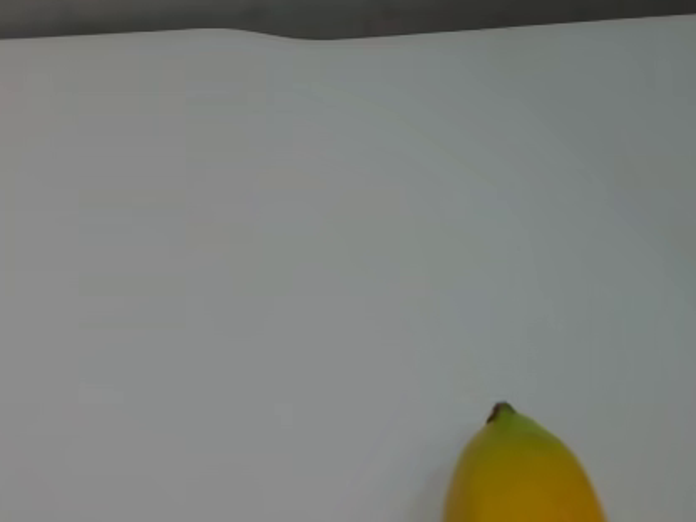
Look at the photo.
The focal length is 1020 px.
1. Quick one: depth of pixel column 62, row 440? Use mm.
Approx. 291 mm.
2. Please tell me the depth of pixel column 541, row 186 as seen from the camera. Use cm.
Approx. 39.3 cm.
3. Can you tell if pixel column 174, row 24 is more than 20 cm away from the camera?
Yep.
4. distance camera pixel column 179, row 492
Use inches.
Approx. 11.1 in.
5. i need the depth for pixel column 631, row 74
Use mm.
Approx. 460 mm.
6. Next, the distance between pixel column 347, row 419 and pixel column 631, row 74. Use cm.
Approx. 23.7 cm.
